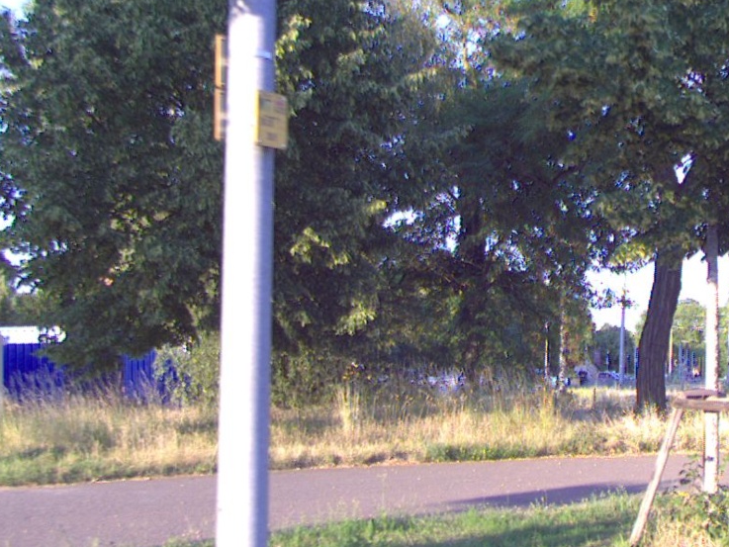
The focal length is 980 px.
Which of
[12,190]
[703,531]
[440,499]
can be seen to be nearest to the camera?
[703,531]

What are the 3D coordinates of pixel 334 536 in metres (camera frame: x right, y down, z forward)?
(-0.24, 2.02, 7.77)

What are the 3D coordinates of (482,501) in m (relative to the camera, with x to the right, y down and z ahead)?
(1.24, 2.32, 10.14)

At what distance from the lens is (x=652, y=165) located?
7395 mm

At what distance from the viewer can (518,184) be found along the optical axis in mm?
23099

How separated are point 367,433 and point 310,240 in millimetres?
3948

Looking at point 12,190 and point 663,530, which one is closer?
point 663,530

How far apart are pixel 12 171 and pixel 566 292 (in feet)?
51.0

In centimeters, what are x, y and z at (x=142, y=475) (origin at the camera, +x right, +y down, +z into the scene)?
(-257, 228, 1168)

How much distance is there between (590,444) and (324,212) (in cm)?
558

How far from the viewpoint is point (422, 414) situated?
18.6 meters

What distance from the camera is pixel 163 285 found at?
1294 centimetres

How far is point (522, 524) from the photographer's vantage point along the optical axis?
8226 millimetres

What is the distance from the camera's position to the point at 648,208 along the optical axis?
6.85m

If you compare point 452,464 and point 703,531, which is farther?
point 452,464

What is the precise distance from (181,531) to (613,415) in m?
13.5

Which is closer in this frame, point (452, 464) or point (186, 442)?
point (452, 464)

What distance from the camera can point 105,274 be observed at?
16.7 metres

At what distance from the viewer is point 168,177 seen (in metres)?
13.5

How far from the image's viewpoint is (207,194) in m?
12.6

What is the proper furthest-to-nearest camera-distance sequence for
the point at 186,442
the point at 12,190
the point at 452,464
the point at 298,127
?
the point at 12,190, the point at 186,442, the point at 452,464, the point at 298,127

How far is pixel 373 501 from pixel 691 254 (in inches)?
160

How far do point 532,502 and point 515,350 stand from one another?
17818 millimetres
